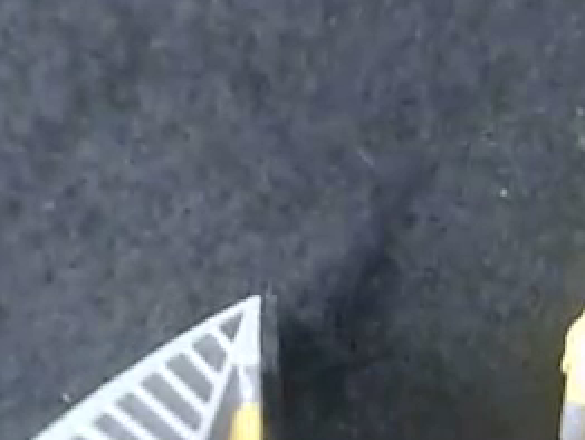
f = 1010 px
how far away is the surface at column 336, row 224 from the surface at column 389, row 429
(A) 1.5 cm
(B) 8.9 cm
(C) 4.9 cm
(D) 2.7 cm
=> D
how far away is the surface at column 197, row 360 from the surface at column 494, row 333
(A) 2.0 cm
(B) 3.8 cm
=> B
how far away is the surface at column 344, row 271 from the surface at column 456, row 282
Answer in cm.
=> 1.4 cm.
Depth reading at the surface at column 284, row 282?
(A) 12.8 cm
(B) 7.7 cm
=> A
Say whether the surface at column 389, row 429 is located less than 20 cm from the camera that shot this.
(A) No
(B) Yes
=> B
Check: the surface at column 344, row 271 nearer than 5.6 cm to camera?
(A) Yes
(B) No
=> B
